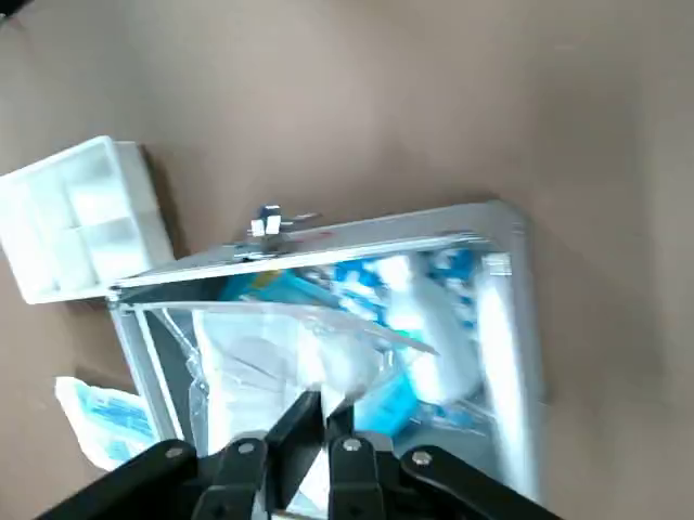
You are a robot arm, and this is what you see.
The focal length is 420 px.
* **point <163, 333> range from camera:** 29.8 cm
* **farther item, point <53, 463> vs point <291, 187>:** point <53, 463>
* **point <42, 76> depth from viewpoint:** 42.6 cm
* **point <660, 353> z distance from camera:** 25.6 cm
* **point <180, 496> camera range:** 9.4 cm
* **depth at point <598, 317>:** 26.5 cm
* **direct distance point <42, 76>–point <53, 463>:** 56.7 cm
